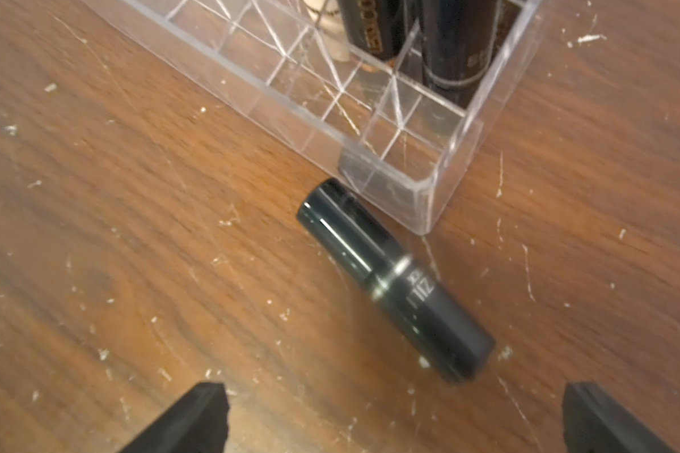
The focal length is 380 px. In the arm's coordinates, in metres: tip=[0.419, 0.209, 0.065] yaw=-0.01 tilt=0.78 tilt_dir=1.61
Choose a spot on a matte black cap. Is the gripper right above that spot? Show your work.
Matte black cap: at (425, 313)
Where the gripper would land: (384, 374)
Offset right in the image ≈ 0.014 m
Offset up in the image ≈ 0.020 m
Image right, in the arm's axes = (cos(yaw), sin(yaw)) = (cos(-0.01), sin(-0.01)) = (1.000, -0.010)
Image up, in the arm's axes = (-sin(yaw), cos(yaw)) = (0.010, 1.000)
Move = offset right * image right + offset up * image up = 0.014 * (1.000, -0.010) + 0.020 * (0.010, 1.000) = (0.014, 0.020) m
Goal = tip + move = (0.419, 0.209) + (0.014, 0.020) = (0.433, 0.229) m
Distance to move = sqrt(0.014^2 + 0.020^2) = 0.024 m
Lined up (within 0.02 m)? 0.024 >= 0.02, so no
